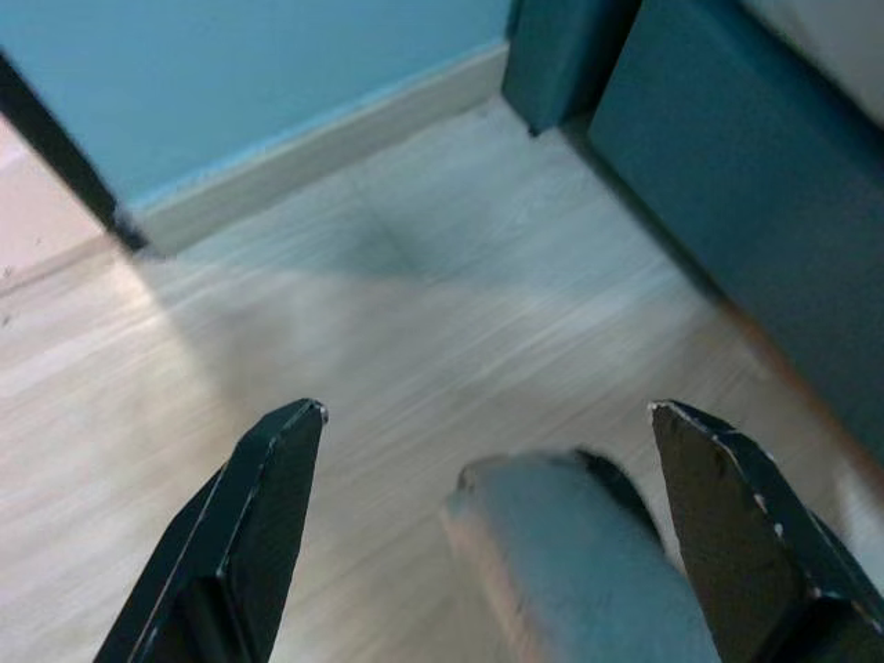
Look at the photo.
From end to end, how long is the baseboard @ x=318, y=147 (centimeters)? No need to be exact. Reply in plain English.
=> Along its longest axis, the baseboard @ x=318, y=147 measures 43 cm.
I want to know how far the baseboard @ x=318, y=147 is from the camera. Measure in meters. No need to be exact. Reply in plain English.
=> The baseboard @ x=318, y=147 appears at a camera distance of 0.59 m.
